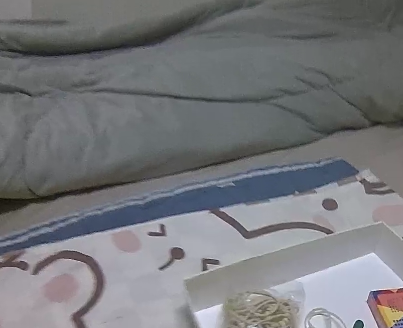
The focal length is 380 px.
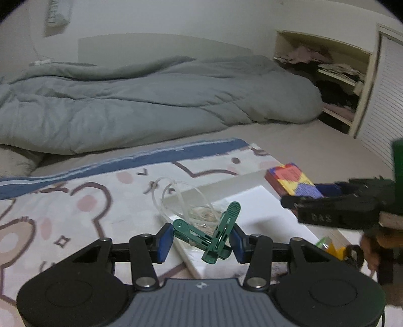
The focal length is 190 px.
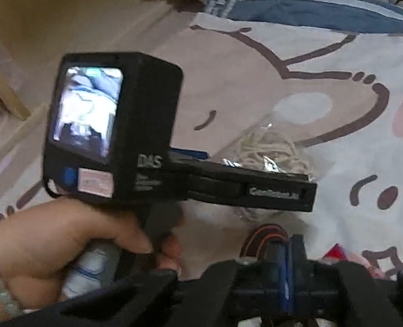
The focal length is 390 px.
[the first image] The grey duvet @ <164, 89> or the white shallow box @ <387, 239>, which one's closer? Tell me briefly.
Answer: Closer: the white shallow box
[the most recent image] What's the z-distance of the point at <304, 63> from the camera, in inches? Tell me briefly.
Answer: 17.1 inches, roughly.
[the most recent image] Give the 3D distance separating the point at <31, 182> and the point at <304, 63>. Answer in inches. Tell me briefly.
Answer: roughly 14.1 inches
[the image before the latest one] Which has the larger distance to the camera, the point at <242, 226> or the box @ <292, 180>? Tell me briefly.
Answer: The point at <242, 226> is deeper.
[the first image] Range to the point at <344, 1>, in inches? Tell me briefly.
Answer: That's 40.7 inches.
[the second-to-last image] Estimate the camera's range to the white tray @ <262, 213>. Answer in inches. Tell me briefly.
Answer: Close to 15.0 inches.
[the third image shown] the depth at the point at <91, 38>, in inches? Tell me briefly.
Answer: The point at <91, 38> sits about 31.9 inches away.
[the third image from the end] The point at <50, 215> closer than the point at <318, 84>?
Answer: yes
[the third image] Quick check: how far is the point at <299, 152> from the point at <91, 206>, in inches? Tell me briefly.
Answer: Looks like 8.1 inches.
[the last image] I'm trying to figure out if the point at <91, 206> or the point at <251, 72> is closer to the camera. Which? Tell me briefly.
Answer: Going with the point at <91, 206>.
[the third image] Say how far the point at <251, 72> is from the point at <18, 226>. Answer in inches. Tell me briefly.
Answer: Approximately 13.6 inches.
